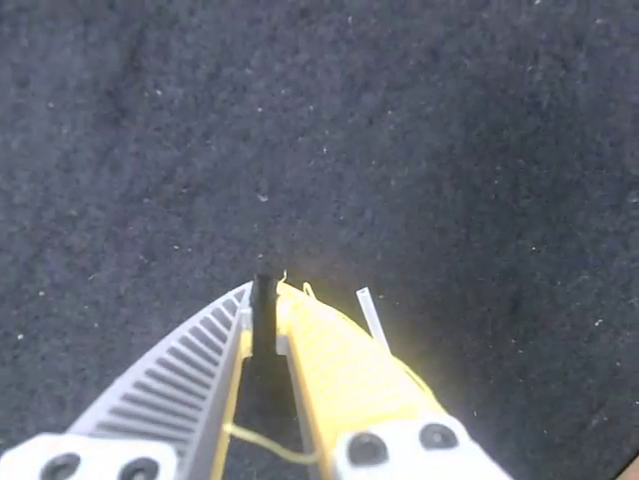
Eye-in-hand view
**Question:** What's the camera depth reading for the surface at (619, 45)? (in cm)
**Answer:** 12.7 cm

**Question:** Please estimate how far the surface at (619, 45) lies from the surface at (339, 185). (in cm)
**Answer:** 8.7 cm

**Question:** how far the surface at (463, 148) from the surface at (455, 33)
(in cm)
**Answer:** 3.2 cm

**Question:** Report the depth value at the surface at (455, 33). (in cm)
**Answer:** 12.8 cm

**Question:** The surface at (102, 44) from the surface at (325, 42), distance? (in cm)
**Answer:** 5.7 cm

